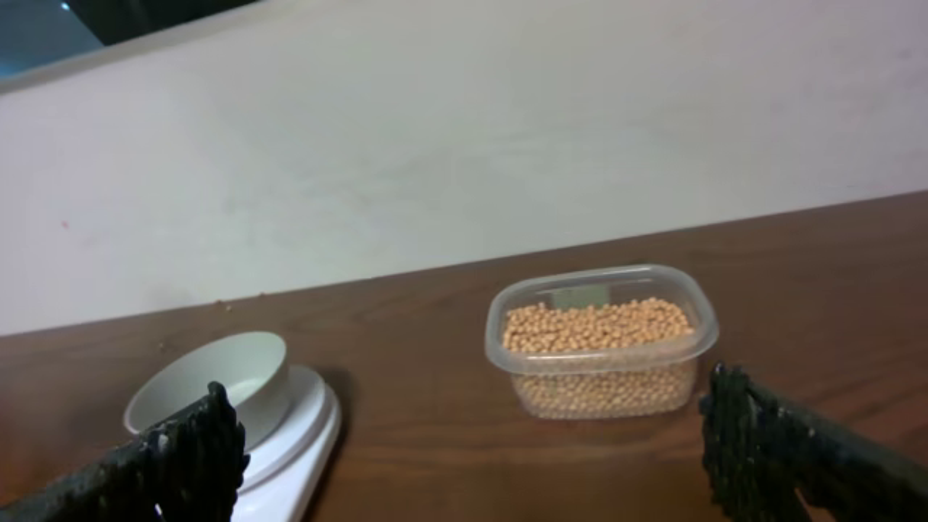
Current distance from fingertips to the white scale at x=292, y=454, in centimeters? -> 29.5 centimeters
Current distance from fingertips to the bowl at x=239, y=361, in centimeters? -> 37.6 centimeters
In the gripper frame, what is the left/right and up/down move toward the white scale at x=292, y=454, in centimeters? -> left 12.3 centimeters, down 20.0 centimeters
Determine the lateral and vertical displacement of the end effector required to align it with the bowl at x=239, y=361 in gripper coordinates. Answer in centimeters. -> left 19.5 centimeters, down 18.3 centimeters
